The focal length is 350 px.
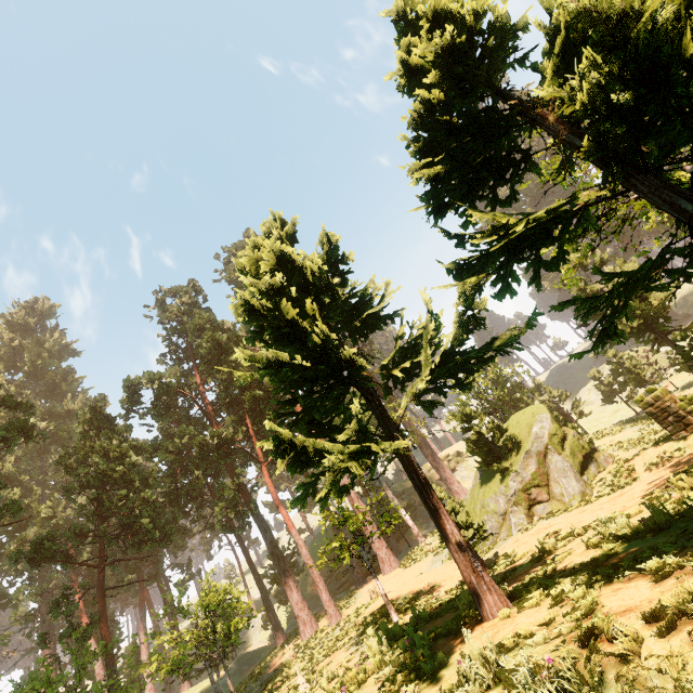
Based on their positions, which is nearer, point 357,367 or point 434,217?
point 434,217

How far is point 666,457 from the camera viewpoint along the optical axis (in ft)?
47.7

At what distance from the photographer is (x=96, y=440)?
26.9 m

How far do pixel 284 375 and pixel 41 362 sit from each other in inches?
2649

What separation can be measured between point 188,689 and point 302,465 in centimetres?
4186

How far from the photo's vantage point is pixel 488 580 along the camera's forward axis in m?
6.12

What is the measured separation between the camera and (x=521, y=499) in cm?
1712

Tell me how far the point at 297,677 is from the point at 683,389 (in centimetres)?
4018

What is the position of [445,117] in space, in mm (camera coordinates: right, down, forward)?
(1395, -3225, 4879)

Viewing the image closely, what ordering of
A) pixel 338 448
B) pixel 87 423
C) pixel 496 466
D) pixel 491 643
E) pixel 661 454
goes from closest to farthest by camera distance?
pixel 491 643
pixel 338 448
pixel 661 454
pixel 496 466
pixel 87 423

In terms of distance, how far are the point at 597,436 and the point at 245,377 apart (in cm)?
2812

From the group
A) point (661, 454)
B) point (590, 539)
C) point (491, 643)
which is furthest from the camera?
point (661, 454)

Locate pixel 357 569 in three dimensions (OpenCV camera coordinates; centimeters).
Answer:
(112, 2191, 3412)

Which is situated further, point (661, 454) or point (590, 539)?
point (661, 454)

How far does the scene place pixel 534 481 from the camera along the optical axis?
17.2m

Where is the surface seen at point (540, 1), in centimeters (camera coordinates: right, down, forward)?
(233, -414, 416)

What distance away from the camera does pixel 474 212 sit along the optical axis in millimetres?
4562

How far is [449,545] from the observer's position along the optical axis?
21.4 feet

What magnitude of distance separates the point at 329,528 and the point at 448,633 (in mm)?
46978

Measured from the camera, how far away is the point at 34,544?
2227cm

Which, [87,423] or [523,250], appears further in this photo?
[87,423]

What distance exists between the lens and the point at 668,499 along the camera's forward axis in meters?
8.12

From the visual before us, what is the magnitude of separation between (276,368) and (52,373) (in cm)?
6627
